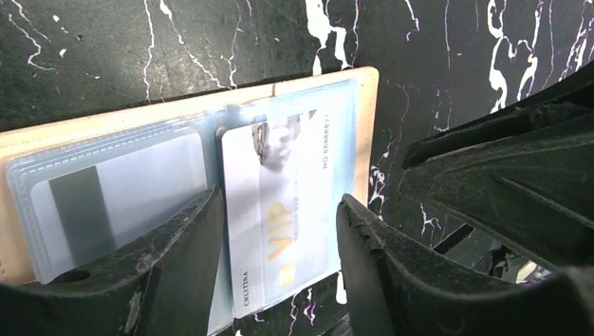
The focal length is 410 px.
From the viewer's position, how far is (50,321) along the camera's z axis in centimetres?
4.6

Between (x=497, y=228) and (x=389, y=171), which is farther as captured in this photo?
(x=389, y=171)

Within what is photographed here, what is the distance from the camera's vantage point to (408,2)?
192 millimetres

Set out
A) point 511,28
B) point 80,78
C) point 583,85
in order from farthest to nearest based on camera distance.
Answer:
1. point 511,28
2. point 583,85
3. point 80,78

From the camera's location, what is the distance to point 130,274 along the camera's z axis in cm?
7.6

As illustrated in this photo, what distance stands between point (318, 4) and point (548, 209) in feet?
0.38

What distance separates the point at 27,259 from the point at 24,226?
1.3 centimetres

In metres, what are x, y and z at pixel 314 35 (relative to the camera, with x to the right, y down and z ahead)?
(0.007, -0.054, 0.164)

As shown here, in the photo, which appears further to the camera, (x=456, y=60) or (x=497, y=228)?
(x=456, y=60)

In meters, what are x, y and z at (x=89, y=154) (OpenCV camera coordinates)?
(-0.062, -0.004, 0.119)

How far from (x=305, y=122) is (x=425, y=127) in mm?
100

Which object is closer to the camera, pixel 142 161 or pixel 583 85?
pixel 142 161

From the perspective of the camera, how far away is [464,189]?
16.3cm

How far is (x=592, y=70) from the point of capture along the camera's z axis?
165 millimetres

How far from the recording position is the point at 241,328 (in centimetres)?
19.7

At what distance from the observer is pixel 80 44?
0.372 feet

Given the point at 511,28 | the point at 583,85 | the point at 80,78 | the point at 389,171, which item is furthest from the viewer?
the point at 511,28

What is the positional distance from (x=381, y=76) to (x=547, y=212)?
3.57 inches

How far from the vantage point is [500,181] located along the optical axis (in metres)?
0.16

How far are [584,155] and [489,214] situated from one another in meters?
0.04

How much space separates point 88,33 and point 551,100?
17.4 centimetres

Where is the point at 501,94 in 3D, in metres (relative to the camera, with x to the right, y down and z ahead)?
(0.138, -0.050, 0.280)

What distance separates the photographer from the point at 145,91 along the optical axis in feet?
0.43
